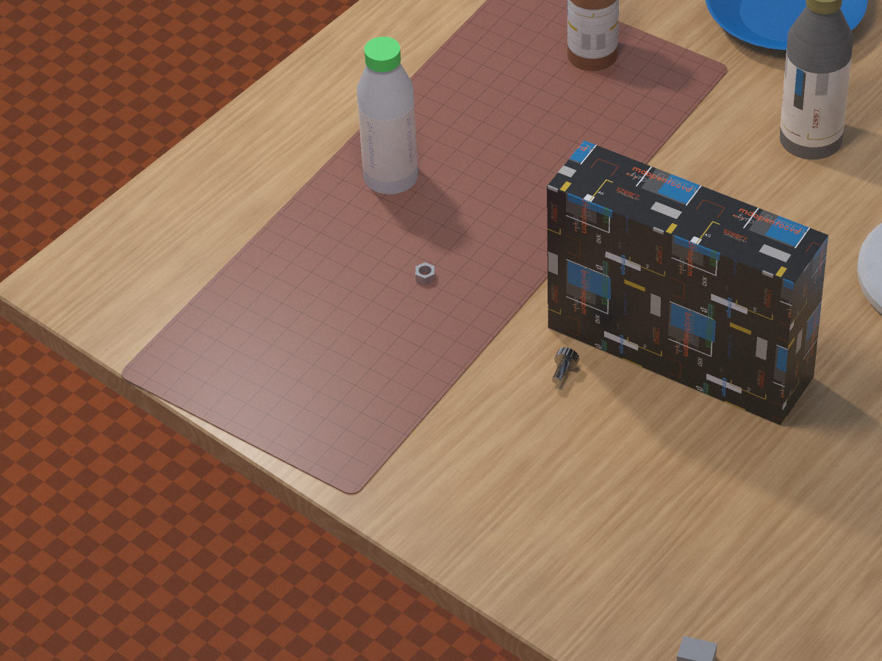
the bottle at x=386, y=120 further than 4 meters from cam
[A] No
[B] Yes
Answer: [A]
Give the depth of the bolt at x=564, y=363 relative to the camera.
[A] 2.16 meters
[B] 0.88 meters
[C] 0.56 meters
[D] 1.38 meters
Answer: [A]
Next, the distance between the bottle at x=386, y=120 and the nut at x=425, y=277.
[A] 0.22 meters
[B] 0.14 meters
Answer: [B]
I need the depth offset of the spot at pixel x=531, y=98 relative to the spot at pixel x=772, y=323, please.
[A] 0.16 meters
[B] 0.35 meters
Answer: [B]
Give an estimate of the distance between the bolt at x=564, y=363 and the box at x=684, y=280.
[A] 0.05 meters
[B] 0.09 meters
[C] 0.14 meters
Answer: [C]
i need the depth for the nut at x=425, y=277
[A] 2.24 meters
[B] 4.59 meters
[C] 0.53 meters
[D] 1.09 meters
Answer: [A]
